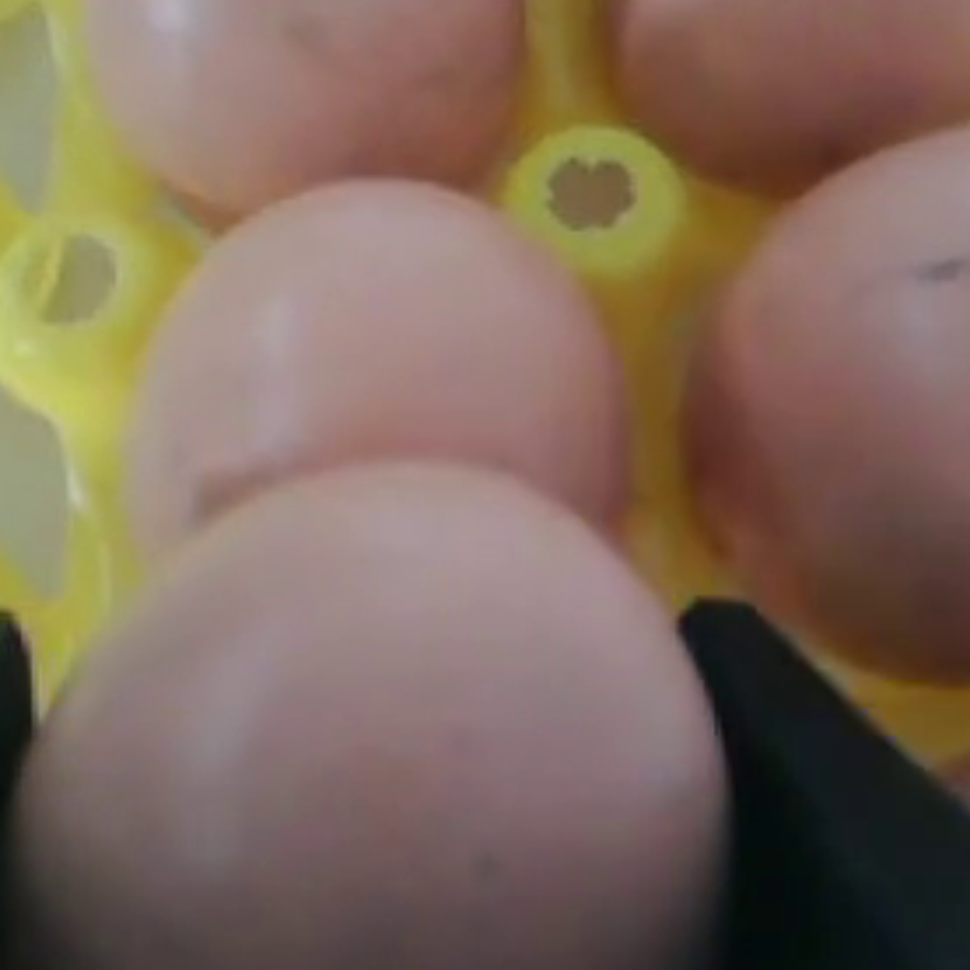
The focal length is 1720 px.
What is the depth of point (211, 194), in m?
0.155
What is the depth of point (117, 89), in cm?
15.5
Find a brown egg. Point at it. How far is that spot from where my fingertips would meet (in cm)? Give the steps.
Where the fingertips would meet: pixel (349, 728), depth ≈ 12.0 cm
Brown egg: pixel (369, 852), depth ≈ 8.5 cm
Ahead = object depth − fingertip depth = 8.5 − 12.0 = -3.5 cm
Right of the fingertips ≈ 0.1 cm
Down from the fingertips ≈ -0.3 cm
Total distance = √(ahead² + right² + down²) = √((-3.5)² + 0.1² + (-0.3)²) = 3.5 cm
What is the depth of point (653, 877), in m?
0.089
